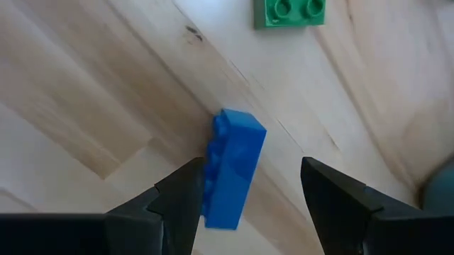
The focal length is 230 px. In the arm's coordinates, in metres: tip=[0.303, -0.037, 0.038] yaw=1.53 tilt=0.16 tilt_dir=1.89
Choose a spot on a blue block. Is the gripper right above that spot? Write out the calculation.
Blue block: at (233, 170)
Where the gripper would land: (246, 157)
Gap right in the picture ~ -0.007 m
Gap up in the picture ~ -0.007 m
Picture right, in the arm's axes = (cos(yaw), sin(yaw)) = (cos(1.53), sin(1.53)) = (0.041, 0.999)
Picture up, in the arm's axes = (-sin(yaw), cos(yaw)) = (-0.999, 0.041)
Move = gap right * picture right + gap up * picture up = -0.007 * (0.041, 0.999) + (-0.007) * (-0.999, 0.041) = (0.007, -0.007) m
New position = tip + move = (0.303, -0.037) + (0.007, -0.007) = (0.310, -0.044) m
Length of the move = sqrt(0.007**2 + (-0.007)**2) = 0.010 m
Lined up (within 0.02 m)? 0.010 < 0.02, so yes
